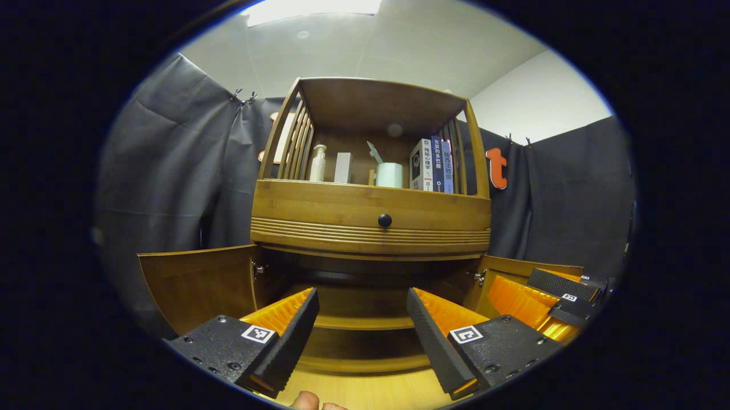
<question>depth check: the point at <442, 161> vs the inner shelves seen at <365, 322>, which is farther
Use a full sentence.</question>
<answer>Of the point at <442, 161> and the inner shelves seen at <365, 322>, the camera is farther from the point at <442, 161>.</answer>
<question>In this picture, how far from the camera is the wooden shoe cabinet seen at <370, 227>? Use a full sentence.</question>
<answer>The wooden shoe cabinet seen at <370, 227> sits 13 in from the camera.</answer>
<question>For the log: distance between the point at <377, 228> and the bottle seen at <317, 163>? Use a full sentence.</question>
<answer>Between the point at <377, 228> and the bottle seen at <317, 163>, the distance is 15 in.</answer>
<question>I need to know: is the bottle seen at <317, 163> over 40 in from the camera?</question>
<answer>No.</answer>
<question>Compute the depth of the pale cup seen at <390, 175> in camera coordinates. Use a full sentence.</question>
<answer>The pale cup seen at <390, 175> has a depth from the camera of 20 in.</answer>
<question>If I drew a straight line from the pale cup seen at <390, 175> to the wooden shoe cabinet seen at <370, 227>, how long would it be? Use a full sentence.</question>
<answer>The direct distance between the pale cup seen at <390, 175> and the wooden shoe cabinet seen at <370, 227> works out to 9 in.</answer>
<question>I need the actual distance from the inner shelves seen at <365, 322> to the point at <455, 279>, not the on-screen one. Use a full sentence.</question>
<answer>The actual distance between the inner shelves seen at <365, 322> and the point at <455, 279> is close to 11 in.</answer>
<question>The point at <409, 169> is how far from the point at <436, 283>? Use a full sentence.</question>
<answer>Between the point at <436, 283> and the point at <409, 169>, the distance is 20 in.</answer>
